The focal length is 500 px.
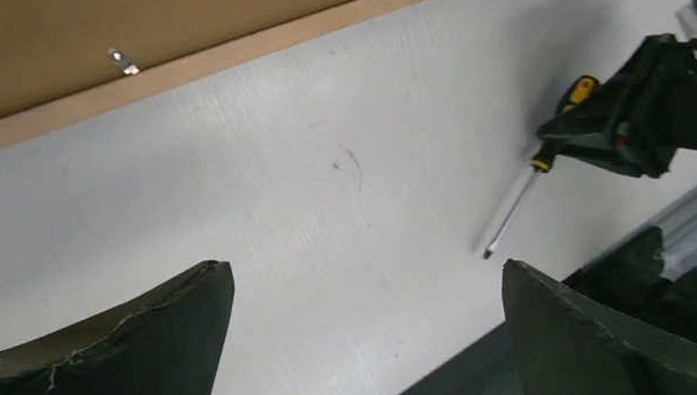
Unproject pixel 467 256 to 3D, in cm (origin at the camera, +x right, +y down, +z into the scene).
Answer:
(11.5, 5.6, 47.4)

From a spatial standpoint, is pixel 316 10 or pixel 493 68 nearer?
pixel 316 10

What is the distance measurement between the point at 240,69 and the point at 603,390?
322 mm

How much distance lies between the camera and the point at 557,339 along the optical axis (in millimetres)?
102

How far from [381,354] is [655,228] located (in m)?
0.38

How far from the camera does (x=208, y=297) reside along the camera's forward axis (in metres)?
0.13

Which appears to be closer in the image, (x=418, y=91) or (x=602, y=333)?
(x=602, y=333)

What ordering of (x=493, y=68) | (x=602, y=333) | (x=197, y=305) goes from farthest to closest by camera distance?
(x=493, y=68), (x=197, y=305), (x=602, y=333)

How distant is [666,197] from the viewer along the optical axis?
594mm

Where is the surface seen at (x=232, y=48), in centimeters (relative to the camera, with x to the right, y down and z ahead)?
(-7.6, -9.8, 33.3)

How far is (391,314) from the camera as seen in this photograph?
0.45 m

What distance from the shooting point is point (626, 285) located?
53.0cm

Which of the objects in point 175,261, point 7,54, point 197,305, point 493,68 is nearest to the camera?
point 197,305

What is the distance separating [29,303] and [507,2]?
1.432ft

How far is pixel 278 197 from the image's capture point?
0.39 meters

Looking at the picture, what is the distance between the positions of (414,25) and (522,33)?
0.12 m

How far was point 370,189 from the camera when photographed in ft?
1.37

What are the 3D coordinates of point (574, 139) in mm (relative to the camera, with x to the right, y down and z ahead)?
(200, -51, 432)

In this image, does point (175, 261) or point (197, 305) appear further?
point (175, 261)

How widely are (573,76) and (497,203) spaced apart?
0.488 feet

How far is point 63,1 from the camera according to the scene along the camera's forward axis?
298 millimetres

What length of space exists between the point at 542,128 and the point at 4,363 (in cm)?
46.3

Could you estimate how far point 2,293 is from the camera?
319 mm
